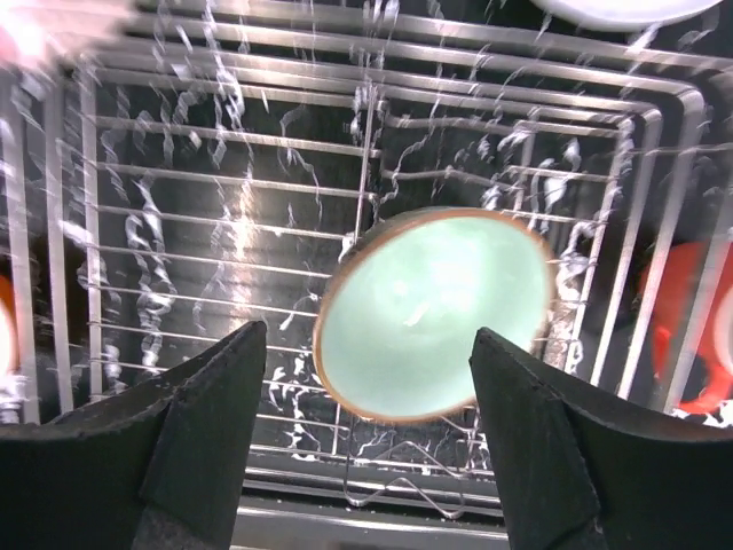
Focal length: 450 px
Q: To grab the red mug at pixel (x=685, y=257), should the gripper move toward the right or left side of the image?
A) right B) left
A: A) right
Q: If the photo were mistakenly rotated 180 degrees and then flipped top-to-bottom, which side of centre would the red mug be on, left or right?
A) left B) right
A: A) left
